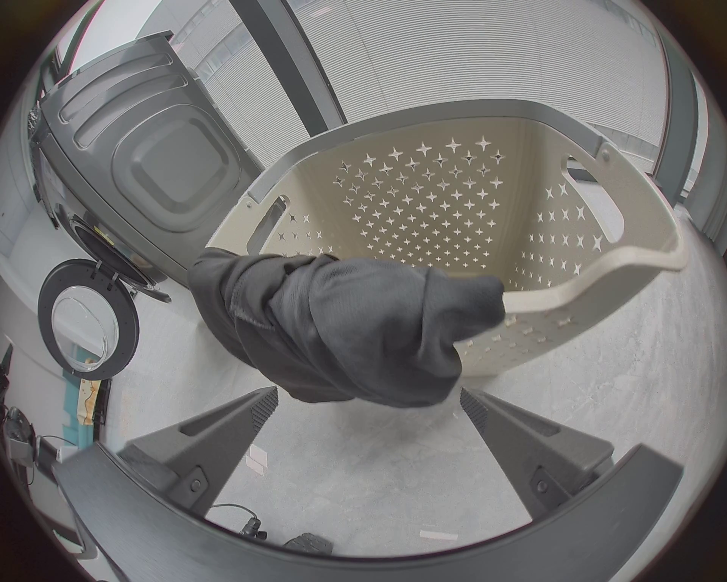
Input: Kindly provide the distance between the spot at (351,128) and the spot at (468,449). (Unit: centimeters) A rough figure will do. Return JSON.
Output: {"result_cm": 54}
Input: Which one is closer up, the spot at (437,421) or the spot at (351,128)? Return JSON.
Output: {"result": "spot at (351,128)"}
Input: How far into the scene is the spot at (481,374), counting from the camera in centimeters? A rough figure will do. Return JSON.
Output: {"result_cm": 30}
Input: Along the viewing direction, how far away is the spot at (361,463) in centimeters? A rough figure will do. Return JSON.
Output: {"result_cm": 30}
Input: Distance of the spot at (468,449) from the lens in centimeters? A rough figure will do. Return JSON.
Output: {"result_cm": 26}
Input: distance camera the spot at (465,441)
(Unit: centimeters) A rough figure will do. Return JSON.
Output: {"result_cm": 27}
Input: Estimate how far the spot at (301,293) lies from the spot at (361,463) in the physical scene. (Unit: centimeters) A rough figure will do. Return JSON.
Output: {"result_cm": 39}
